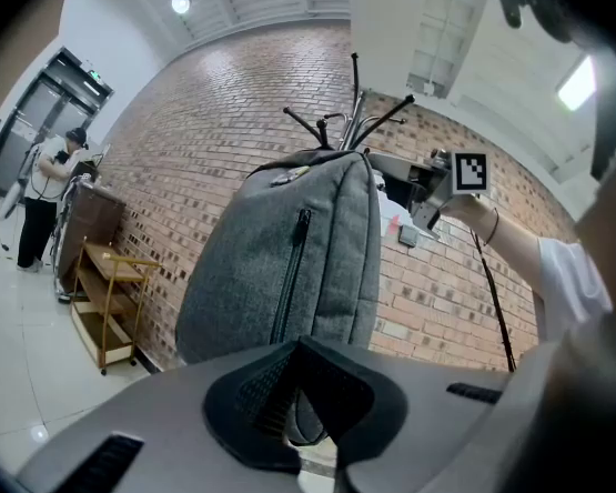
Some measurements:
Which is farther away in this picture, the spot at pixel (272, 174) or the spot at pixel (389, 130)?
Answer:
the spot at pixel (389, 130)
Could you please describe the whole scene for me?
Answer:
A grey backpack hangs from a metal rack with black-tipped hooks in front of a brick wall, with dark gripper jaws in the foreground. On the right, someone's arm holds up a device bearing a black-and-white square marker. On the left, a person in a white top and dark trousers stands near a small cart on a pale tiled floor.
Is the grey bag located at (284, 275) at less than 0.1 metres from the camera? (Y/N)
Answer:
N
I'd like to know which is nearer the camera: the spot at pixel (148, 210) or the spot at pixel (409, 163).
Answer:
the spot at pixel (409, 163)
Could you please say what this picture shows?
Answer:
It shows a wide-angle view of a room in which a gripper faces a grey backpack hanging on a rack, with people on either side.
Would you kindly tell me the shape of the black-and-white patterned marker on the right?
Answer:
It is square.
